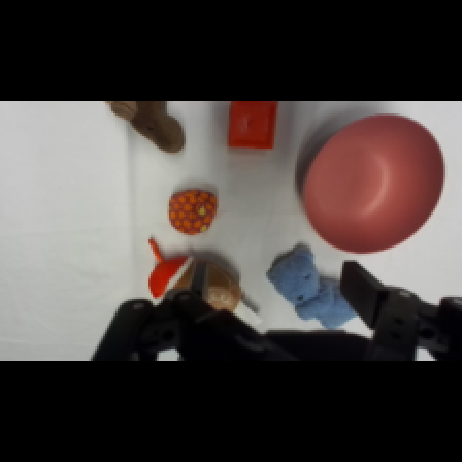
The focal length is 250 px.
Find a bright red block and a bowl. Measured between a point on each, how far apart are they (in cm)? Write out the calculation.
Bright red block: at (252, 124), depth ≈ 30.2 cm
Bowl: at (378, 180), depth ≈ 36.5 cm
Offset in the image plane ≈ 19.7 cm
Depth offset = 36.5 − 30.2 = 6.3 cm
Total distance = √(offset in the image plane² + depth offset²) = √(19.7² + 6.3²) = 20.7 cm
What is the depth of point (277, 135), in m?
0.35
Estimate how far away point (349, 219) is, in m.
0.38
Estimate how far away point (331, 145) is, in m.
0.33
